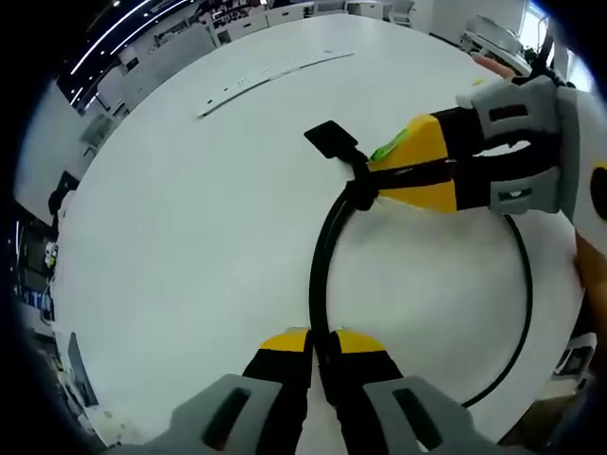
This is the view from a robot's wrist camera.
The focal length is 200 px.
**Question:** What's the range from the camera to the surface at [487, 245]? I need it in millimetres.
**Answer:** 123 millimetres

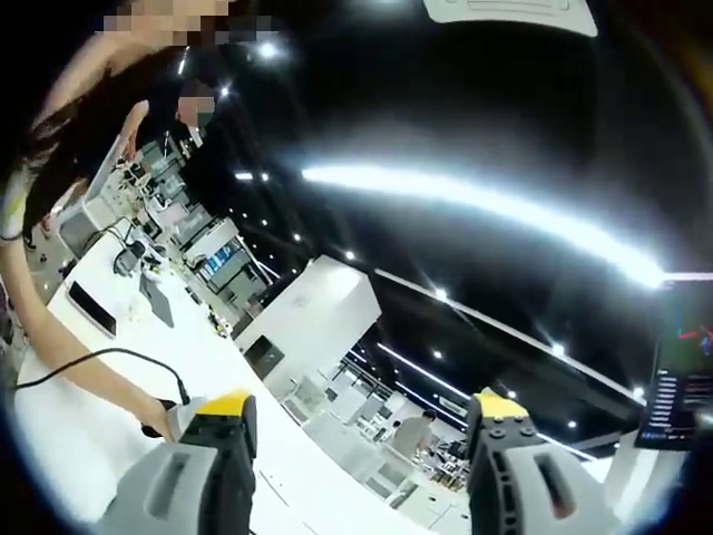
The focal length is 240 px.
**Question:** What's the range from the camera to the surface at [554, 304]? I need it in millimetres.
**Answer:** 1938 millimetres

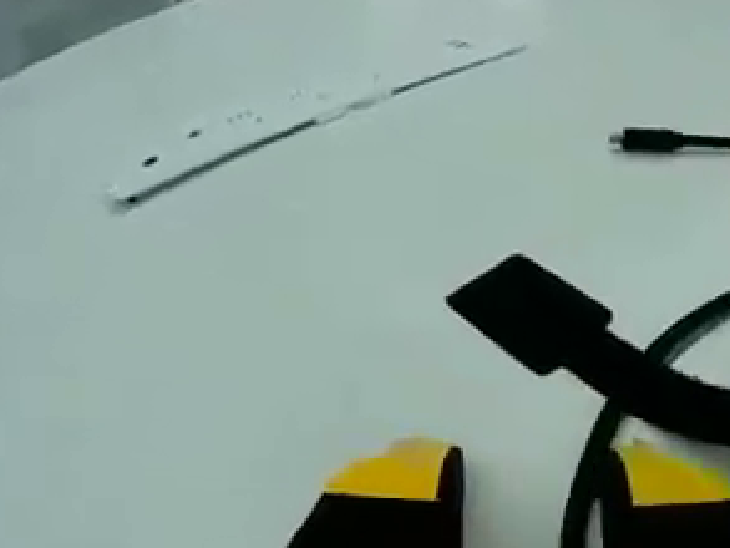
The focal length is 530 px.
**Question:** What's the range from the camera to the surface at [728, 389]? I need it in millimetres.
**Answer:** 119 millimetres

